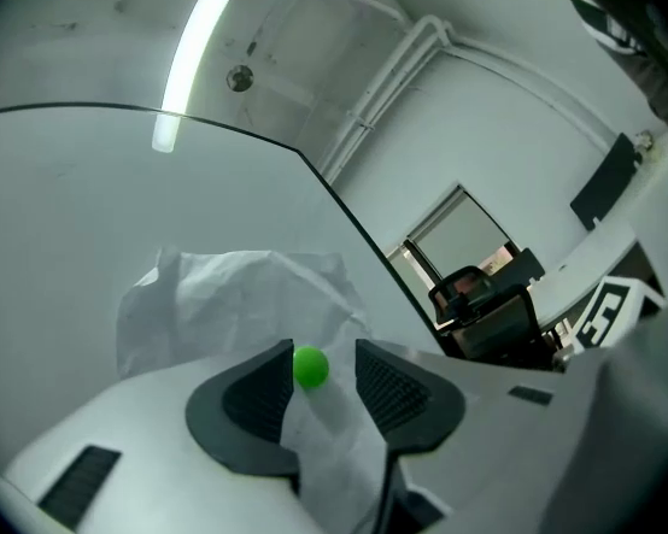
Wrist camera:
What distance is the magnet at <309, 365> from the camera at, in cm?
12 cm
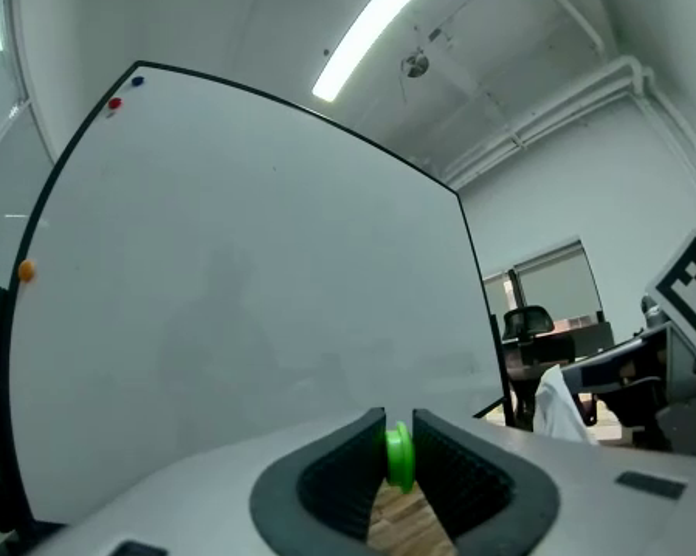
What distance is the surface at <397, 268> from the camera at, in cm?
58 cm
